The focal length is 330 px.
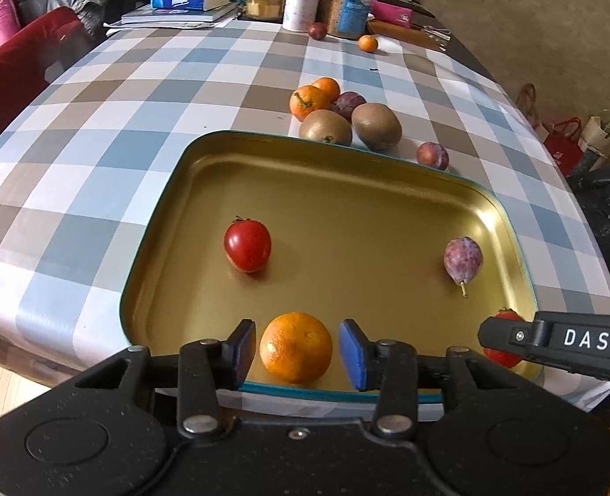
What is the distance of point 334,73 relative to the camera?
0.457 m

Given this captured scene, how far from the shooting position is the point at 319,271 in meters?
0.249

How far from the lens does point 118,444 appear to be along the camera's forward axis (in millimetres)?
47

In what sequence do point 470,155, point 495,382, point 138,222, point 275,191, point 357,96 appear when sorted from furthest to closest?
point 470,155
point 357,96
point 275,191
point 138,222
point 495,382

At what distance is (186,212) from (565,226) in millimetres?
467

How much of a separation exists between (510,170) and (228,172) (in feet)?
1.242

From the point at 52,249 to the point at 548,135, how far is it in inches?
95.78

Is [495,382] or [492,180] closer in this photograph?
[495,382]

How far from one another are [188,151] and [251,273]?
0.386 ft

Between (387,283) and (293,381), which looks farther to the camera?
(387,283)

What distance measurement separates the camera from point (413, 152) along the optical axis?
0.365 meters

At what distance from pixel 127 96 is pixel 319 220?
1.029 feet

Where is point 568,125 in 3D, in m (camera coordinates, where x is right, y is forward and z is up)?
(1.805, 1.593, 0.841)

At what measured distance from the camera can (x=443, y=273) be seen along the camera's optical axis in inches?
10.54

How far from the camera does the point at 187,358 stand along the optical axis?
8.9cm

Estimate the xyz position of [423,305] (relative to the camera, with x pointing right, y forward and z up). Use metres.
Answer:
(0.094, 0.247, -0.045)

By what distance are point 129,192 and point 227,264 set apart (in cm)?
12.3

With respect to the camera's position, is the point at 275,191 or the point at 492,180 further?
the point at 492,180

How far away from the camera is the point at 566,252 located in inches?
12.53

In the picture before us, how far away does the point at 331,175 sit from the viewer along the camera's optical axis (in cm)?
30.6

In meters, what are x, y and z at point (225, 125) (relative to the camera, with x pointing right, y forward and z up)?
(-0.087, 0.340, 0.136)

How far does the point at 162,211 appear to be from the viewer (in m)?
0.231

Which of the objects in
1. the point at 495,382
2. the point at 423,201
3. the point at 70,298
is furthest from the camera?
the point at 423,201
